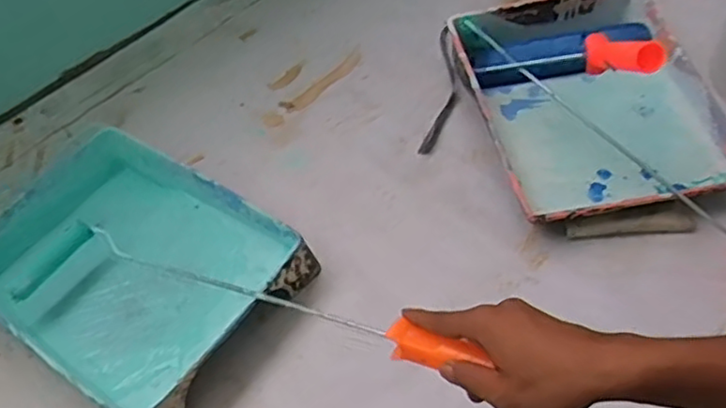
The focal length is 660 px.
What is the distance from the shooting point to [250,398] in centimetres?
66.5

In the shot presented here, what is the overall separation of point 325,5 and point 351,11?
0.139 feet

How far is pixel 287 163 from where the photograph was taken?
0.85m

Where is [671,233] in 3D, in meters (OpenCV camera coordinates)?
(0.336, 0.032, 0.743)

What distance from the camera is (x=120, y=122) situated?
0.91 m

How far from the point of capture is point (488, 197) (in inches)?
30.59

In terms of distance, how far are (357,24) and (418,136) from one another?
240mm

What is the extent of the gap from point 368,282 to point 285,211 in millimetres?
142

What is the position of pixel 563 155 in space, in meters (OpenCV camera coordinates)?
(0.238, -0.058, 0.804)

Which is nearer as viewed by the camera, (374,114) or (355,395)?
(355,395)

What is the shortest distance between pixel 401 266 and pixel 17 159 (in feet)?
1.81

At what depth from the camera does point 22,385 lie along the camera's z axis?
0.68 m

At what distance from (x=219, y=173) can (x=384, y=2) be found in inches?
15.37

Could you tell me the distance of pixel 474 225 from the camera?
76.2cm

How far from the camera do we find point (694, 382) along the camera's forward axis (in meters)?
0.39

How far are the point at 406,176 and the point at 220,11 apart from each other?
0.44 meters

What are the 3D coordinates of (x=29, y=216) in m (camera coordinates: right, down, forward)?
(-0.401, 0.014, 0.762)

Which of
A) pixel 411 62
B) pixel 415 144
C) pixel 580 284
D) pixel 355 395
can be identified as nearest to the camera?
pixel 355 395

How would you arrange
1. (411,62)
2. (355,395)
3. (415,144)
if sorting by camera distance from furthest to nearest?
1. (411,62)
2. (415,144)
3. (355,395)

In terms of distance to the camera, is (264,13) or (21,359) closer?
(21,359)

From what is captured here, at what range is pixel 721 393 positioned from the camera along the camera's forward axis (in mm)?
384

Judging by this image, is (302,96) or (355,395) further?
(302,96)

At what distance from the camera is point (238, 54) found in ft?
3.19
